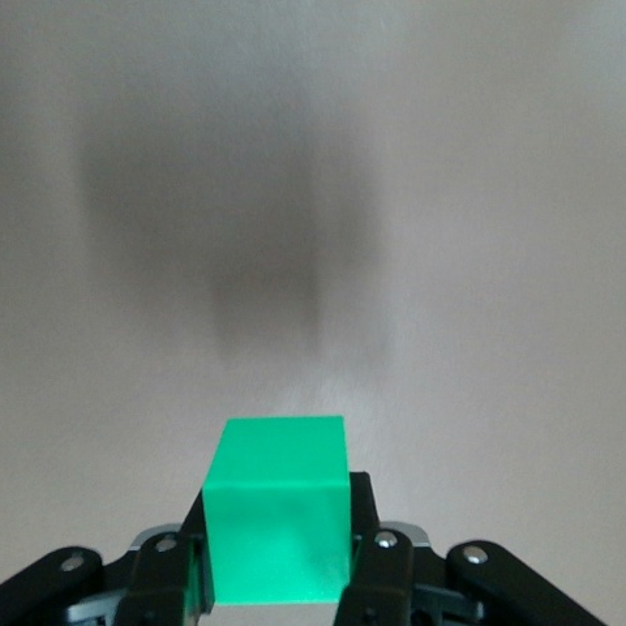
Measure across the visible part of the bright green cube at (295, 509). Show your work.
Real size ~ 3.4 cm
Endpoints: (205, 512), (350, 508)
Size in the image = sqrt((350 - 205)**2 + (512 - 508)**2) = 145 px
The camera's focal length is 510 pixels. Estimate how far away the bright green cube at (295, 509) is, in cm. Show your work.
Depth = focal length * real size / size in the image = 510 * 3.4 / 145 = 12.0 cm
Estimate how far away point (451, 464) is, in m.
0.272
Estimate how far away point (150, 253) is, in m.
0.252
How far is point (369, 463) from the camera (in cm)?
26.9
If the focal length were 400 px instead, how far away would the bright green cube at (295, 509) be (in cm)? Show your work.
Depth = focal length * real size / size in the image = 400 * 3.4 / 145 = 9.4 cm
